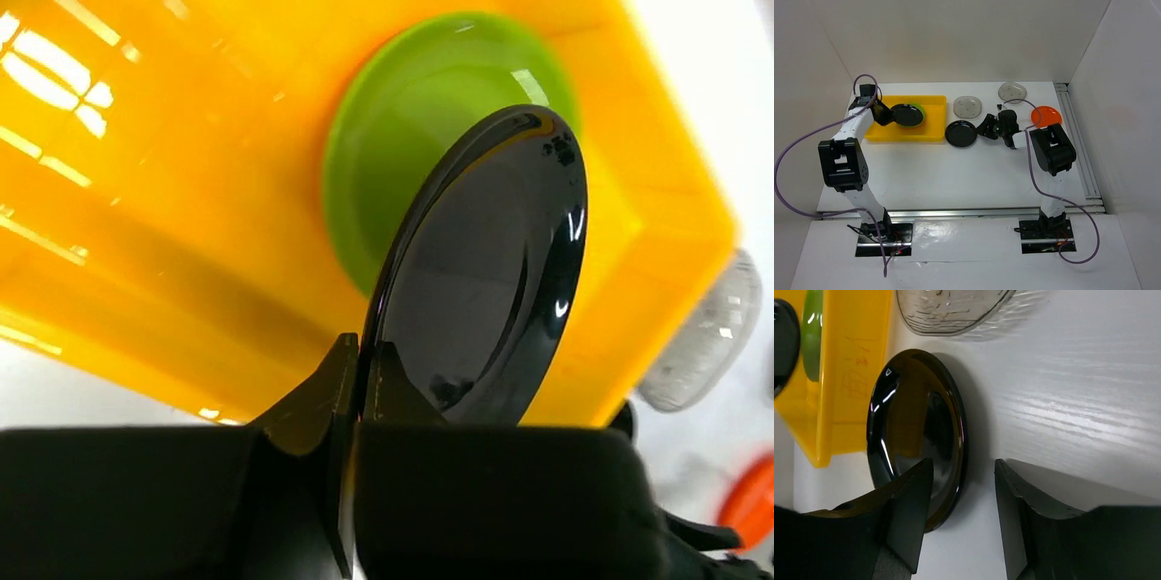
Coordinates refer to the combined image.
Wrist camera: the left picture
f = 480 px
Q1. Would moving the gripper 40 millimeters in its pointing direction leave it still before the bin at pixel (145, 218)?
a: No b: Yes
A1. b

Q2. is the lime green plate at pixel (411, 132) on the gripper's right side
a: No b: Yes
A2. b

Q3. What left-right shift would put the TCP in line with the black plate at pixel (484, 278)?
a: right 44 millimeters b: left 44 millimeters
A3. a

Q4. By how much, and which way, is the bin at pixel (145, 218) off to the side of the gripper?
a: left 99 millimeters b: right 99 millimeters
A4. a

